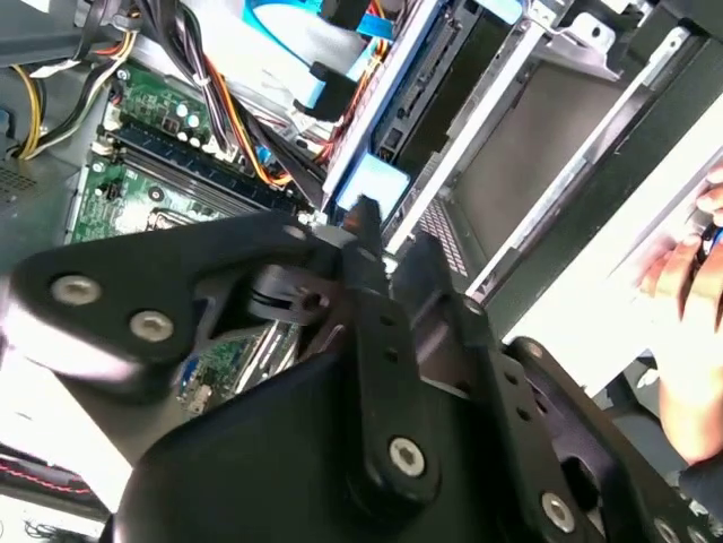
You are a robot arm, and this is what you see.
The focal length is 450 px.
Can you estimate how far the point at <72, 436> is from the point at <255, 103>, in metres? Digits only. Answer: 0.294
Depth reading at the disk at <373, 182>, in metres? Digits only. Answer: 0.189
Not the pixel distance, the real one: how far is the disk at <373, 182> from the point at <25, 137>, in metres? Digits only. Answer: 0.290
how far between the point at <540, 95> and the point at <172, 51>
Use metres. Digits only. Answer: 0.213
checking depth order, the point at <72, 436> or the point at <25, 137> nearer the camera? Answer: point at <72, 436>
